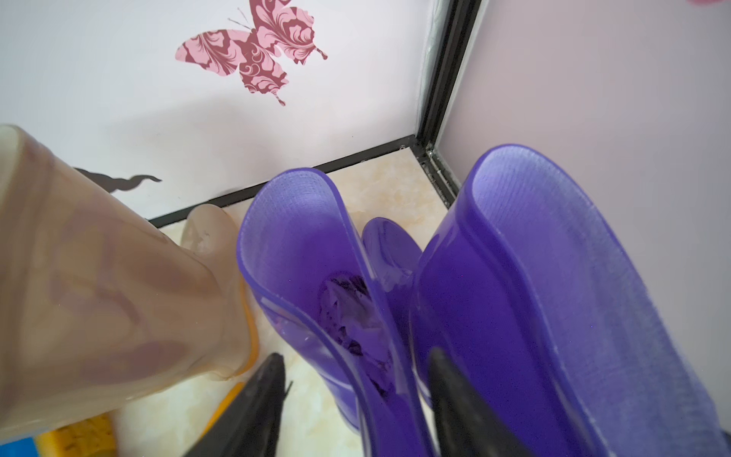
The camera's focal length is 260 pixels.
In camera coordinates, the spot at (123, 143) has a depth of 360 millimeters.
Seen from the camera, of the spot at (183, 217) and the spot at (524, 38) the further one is the spot at (183, 217).
The spot at (265, 387) sits 77 millimeters from the camera.
The spot at (472, 433) appears at a camera distance of 62 millimeters.
Looking through the camera, the spot at (74, 15) is about 254 millimeters away.
Measured from the camera, the spot at (71, 124) is 322 millimeters away.
